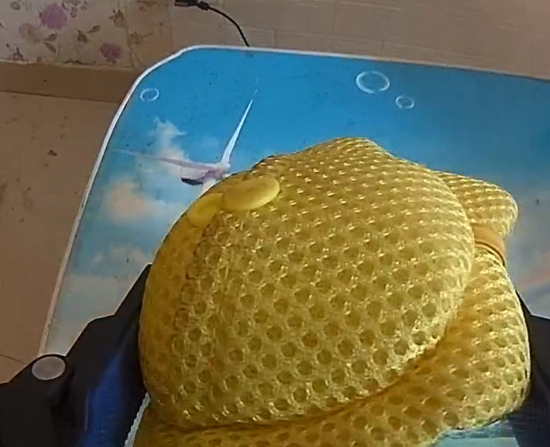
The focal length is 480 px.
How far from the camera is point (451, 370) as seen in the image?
7.0 centimetres

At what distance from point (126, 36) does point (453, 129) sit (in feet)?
2.575

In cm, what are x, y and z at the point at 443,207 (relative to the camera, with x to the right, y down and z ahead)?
(3.3, -0.3, 8.9)

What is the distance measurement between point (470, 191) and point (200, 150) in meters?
0.151

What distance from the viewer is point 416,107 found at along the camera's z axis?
251mm

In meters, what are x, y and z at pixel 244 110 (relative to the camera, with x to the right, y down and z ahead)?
(-0.017, -0.060, 0.246)

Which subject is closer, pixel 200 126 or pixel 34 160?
pixel 200 126

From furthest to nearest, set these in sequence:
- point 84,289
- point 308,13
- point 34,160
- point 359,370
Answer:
1. point 34,160
2. point 308,13
3. point 84,289
4. point 359,370

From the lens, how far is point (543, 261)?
197 millimetres

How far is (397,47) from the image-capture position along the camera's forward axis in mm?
785

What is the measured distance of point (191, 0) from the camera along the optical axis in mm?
680

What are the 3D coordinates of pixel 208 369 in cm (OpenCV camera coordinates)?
(-1.1, 2.5, 7.6)

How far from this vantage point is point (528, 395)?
7.5 cm

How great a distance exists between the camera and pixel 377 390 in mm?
72

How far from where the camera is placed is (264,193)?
0.091 meters

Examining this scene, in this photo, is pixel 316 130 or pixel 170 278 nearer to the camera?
pixel 170 278

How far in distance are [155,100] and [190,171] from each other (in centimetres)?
5.5

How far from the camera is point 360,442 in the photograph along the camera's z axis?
0.225 ft

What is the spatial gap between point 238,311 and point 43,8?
96.1 cm

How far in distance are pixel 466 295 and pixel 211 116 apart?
0.189 metres

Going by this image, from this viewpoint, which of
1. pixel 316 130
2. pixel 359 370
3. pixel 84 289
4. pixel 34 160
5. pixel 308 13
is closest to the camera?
pixel 359 370

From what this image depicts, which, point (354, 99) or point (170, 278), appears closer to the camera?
point (170, 278)

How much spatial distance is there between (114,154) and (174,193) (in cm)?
4.1
